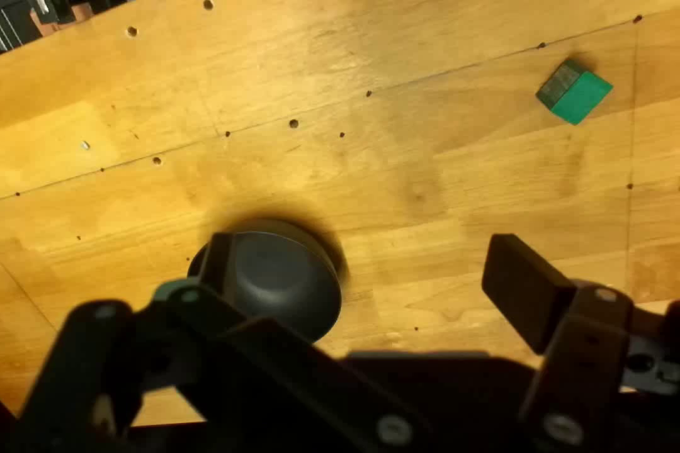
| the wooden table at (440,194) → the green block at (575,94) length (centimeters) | 15.0 |
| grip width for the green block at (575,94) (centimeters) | 4.6 |
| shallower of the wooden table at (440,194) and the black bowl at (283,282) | wooden table |
